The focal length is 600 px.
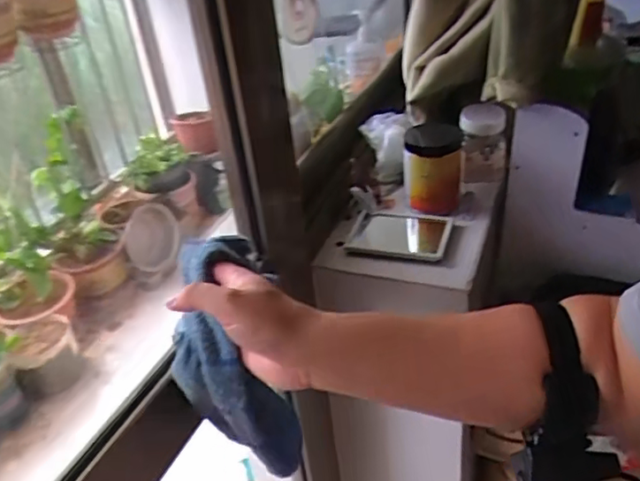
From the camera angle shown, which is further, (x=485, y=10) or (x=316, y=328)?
(x=485, y=10)

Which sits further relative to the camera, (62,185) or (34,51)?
(62,185)

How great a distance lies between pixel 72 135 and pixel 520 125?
6.293ft

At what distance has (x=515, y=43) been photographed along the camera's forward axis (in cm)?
74.4

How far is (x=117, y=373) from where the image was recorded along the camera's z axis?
2.084 metres

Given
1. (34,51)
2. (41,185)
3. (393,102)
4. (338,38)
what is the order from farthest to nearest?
(41,185)
(34,51)
(338,38)
(393,102)

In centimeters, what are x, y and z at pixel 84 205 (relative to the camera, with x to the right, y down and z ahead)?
(-90.7, -13.4, 229.8)

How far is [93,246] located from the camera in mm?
2160

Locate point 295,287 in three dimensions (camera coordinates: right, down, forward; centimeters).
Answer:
(-3.3, 6.4, 80.6)

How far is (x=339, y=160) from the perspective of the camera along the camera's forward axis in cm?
100.3

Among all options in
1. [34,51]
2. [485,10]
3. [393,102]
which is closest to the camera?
[485,10]

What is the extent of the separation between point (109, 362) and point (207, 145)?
3.460 ft

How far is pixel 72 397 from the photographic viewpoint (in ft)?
6.258

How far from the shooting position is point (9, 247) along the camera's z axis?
210.5 centimetres

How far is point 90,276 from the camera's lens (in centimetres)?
213.2

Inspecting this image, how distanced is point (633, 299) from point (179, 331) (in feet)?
1.164

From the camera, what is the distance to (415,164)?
86.3cm

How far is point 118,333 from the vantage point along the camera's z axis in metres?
2.125

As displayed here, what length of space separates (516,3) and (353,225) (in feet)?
1.213

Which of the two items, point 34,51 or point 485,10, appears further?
point 34,51

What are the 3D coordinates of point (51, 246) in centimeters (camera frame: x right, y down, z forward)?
(-98.2, 2.1, 218.5)

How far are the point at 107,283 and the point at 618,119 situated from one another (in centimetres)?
177.2

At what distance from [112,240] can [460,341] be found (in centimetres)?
196.5
